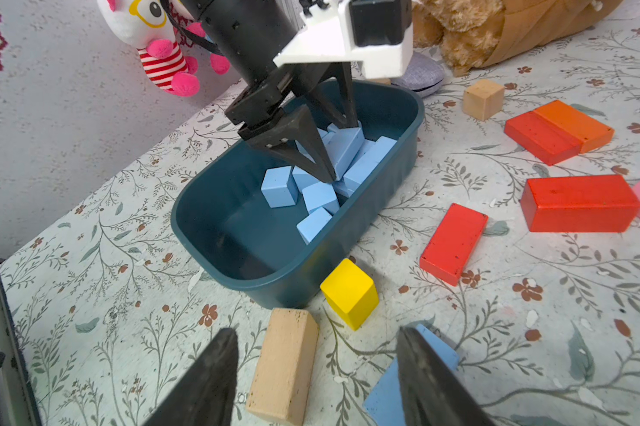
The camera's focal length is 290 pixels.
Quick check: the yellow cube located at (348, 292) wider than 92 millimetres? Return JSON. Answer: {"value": false}
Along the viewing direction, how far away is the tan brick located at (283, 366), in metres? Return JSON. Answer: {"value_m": 0.187}
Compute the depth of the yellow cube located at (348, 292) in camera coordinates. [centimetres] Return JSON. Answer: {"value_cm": 20.7}
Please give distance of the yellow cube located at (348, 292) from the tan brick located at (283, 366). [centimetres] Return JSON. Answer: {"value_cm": 6.1}
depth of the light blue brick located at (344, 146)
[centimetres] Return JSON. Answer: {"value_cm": 28.2}
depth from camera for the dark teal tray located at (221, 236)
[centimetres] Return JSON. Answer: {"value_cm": 31.1}
